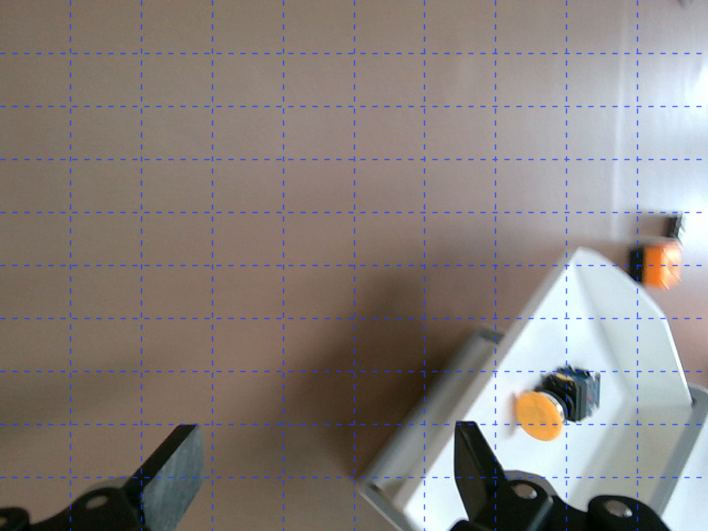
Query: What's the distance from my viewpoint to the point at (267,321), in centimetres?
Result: about 43.9 centimeters
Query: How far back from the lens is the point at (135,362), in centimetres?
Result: about 37.3 centimeters
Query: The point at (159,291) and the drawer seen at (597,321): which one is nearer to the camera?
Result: the point at (159,291)
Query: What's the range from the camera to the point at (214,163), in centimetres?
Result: about 38.4 centimeters
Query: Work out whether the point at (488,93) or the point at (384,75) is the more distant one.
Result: the point at (488,93)
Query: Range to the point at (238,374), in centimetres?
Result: about 43.1 centimeters
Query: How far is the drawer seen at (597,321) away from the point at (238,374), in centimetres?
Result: about 39.9 centimeters
